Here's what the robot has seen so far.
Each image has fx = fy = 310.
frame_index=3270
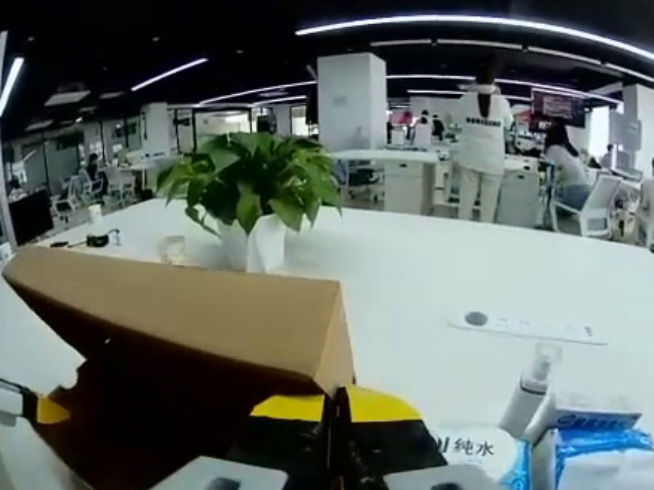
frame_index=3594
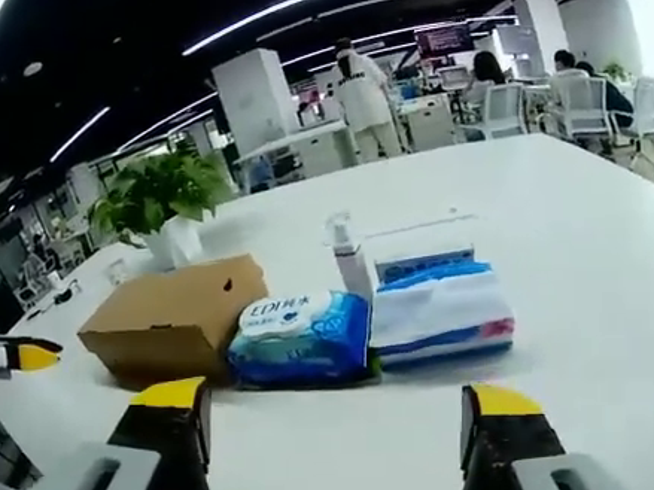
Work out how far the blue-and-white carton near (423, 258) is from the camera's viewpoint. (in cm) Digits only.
33.7

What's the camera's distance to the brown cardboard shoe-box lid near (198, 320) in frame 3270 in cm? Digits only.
10.9

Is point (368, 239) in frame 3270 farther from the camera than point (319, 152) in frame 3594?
No

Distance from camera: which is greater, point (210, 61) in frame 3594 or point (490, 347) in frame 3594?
point (210, 61) in frame 3594

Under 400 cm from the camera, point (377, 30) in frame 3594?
No

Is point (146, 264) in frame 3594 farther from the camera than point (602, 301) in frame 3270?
Yes

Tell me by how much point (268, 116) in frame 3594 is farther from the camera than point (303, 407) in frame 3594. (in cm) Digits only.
481.8

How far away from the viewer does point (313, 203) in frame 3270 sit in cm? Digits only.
67.2

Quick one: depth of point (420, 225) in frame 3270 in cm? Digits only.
93.9

